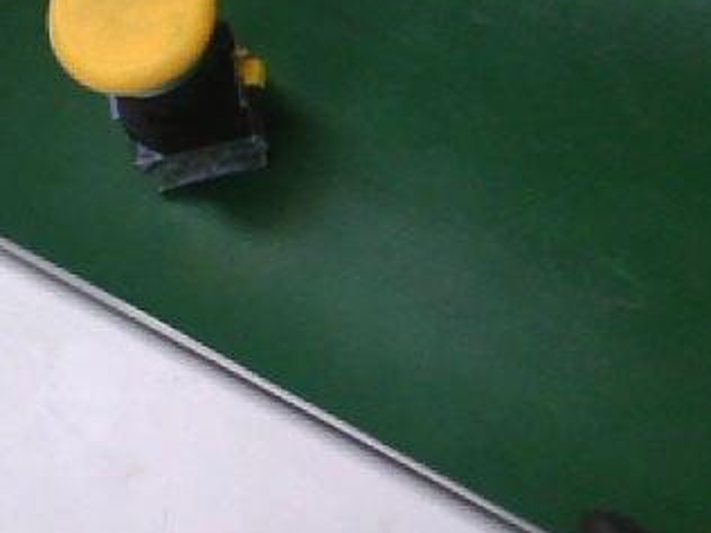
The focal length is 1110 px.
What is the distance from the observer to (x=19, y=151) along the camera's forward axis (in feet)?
1.028

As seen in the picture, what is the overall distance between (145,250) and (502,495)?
0.375 ft

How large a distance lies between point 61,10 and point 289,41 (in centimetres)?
9.7

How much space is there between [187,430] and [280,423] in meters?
0.031

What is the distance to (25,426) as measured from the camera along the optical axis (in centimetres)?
36.3

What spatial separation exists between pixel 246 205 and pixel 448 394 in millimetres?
75

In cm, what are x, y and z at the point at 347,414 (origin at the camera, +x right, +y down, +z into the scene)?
(-0.2, 3.8, 28.5)

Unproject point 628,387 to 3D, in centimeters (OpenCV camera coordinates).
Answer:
(6.6, 3.0, 28.1)

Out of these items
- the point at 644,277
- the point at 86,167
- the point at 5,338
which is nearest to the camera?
the point at 644,277

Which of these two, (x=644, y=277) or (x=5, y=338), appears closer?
(x=644, y=277)

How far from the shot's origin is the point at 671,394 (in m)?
0.279

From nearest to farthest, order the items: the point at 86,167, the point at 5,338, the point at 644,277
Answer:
1. the point at 644,277
2. the point at 86,167
3. the point at 5,338

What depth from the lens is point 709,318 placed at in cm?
28.3

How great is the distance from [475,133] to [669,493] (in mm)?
103

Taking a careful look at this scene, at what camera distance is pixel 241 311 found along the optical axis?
0.966ft

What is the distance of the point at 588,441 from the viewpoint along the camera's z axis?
0.278 meters

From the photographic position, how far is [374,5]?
313 millimetres

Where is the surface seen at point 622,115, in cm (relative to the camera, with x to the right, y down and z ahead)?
(6.8, -3.9, 29.8)

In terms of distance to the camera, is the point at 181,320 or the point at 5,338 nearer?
the point at 181,320

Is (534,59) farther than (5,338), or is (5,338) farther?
(5,338)

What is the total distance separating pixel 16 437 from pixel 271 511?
9.1 cm

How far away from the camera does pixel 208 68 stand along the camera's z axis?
9.44 inches

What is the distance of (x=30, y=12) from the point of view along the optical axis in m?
0.325
